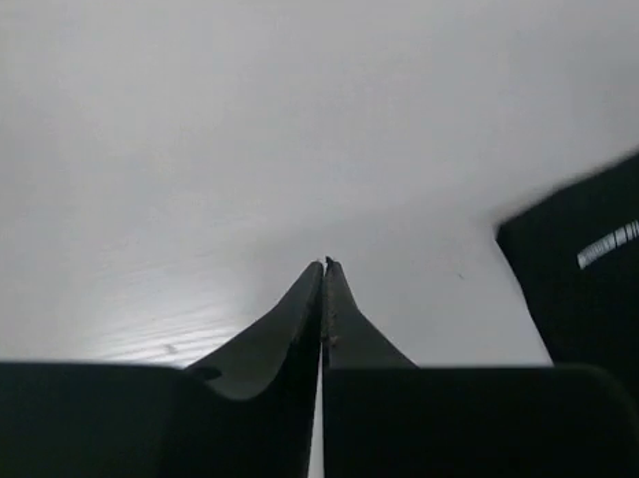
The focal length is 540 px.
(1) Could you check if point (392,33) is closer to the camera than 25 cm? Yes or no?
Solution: no
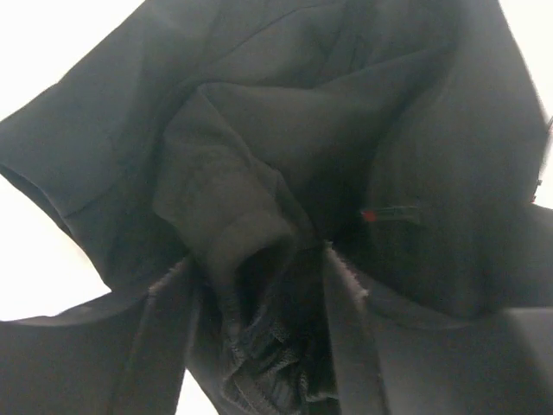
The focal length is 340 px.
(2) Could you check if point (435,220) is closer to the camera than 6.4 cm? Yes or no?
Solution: no
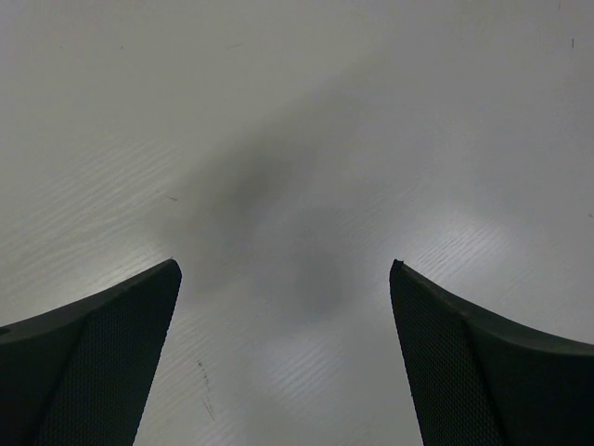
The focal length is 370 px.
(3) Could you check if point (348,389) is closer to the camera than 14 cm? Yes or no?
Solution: no
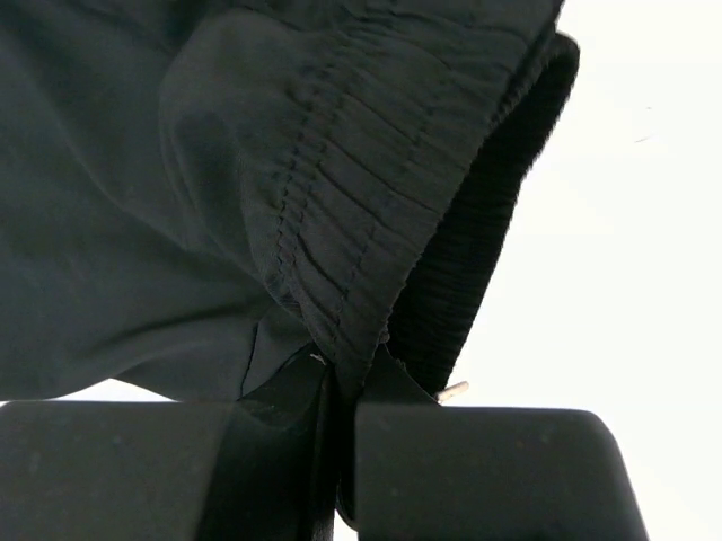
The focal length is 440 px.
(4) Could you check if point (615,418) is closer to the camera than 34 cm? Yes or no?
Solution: yes
